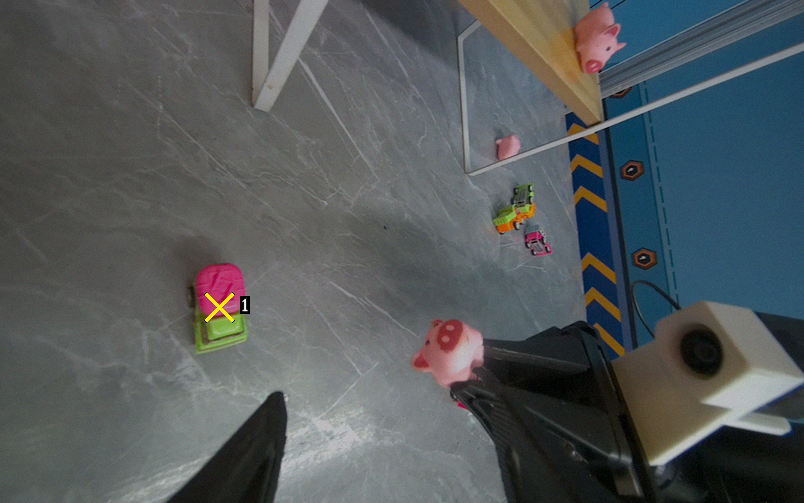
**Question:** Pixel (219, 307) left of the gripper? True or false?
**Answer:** True.

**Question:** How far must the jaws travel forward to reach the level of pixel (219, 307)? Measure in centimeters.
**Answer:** Pixel (219, 307) is 7 centimetres ahead.

